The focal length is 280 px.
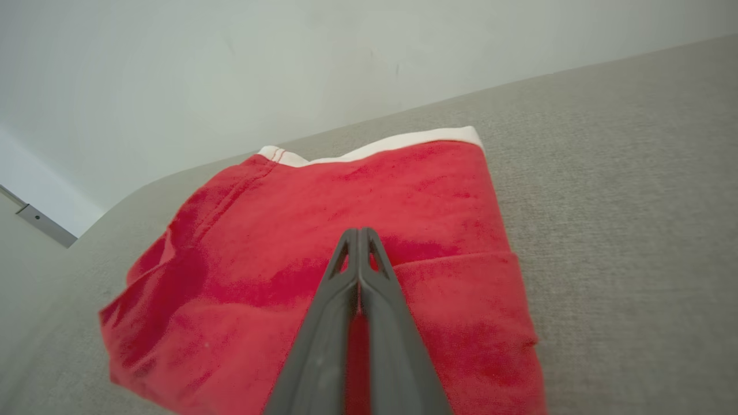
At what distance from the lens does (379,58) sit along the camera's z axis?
460 millimetres

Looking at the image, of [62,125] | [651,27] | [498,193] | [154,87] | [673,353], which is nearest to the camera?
[673,353]

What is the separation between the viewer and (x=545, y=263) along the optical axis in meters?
0.147

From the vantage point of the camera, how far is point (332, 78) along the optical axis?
49.6 centimetres

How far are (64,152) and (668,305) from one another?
1.205m

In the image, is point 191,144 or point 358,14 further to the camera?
point 191,144

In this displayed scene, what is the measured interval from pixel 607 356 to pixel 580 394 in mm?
20

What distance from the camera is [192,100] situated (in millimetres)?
575

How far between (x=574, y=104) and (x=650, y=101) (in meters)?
0.054

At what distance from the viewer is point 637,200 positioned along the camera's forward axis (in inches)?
6.16

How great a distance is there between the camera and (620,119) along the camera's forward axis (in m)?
0.214

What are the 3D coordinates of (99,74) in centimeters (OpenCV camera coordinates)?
(-56.7, -27.9, 57.5)

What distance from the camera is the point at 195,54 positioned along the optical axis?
1.672 ft

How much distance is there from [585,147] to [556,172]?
0.035 meters

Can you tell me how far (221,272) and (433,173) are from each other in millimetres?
140

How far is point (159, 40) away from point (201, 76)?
0.293ft

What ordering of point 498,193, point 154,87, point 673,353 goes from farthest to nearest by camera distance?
point 154,87 → point 498,193 → point 673,353

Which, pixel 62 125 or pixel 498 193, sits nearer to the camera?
pixel 498 193

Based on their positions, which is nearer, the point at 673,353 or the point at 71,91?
the point at 673,353

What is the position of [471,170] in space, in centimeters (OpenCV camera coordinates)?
(6.2, -2.1, 16.9)

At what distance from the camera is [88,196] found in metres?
0.892

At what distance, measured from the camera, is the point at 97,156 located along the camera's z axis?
751 millimetres

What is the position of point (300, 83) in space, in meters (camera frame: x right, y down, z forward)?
(-0.121, -0.222, 0.512)
